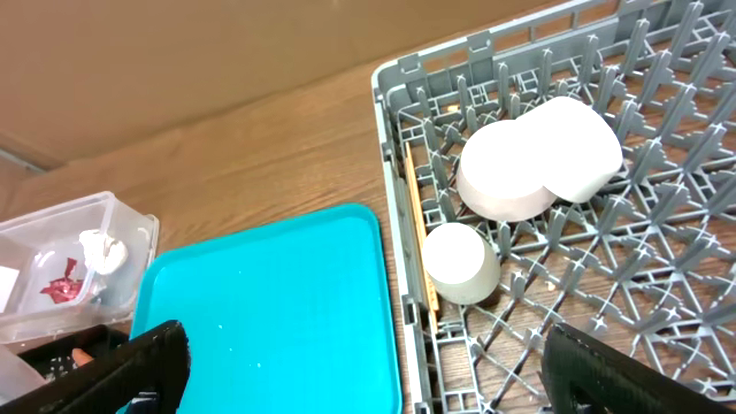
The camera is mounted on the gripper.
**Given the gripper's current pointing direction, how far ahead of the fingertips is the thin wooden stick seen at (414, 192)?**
39.1 cm.

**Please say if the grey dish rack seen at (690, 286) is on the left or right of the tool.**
Right.

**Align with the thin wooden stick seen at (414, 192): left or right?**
Right.

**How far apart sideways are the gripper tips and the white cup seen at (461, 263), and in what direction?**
Right by 8.5 cm.

